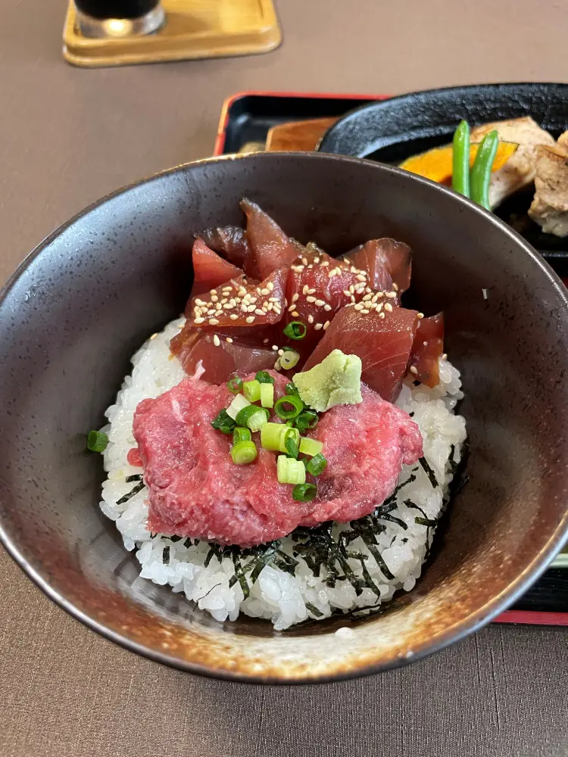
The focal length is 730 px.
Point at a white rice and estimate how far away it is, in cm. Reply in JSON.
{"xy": [276, 581], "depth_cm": 20.2}
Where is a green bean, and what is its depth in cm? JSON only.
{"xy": [484, 169], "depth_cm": 31.1}
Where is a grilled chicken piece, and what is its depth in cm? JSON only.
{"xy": [520, 157], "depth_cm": 31.9}
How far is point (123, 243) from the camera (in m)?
0.225
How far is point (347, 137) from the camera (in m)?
0.323
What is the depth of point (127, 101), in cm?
39.5
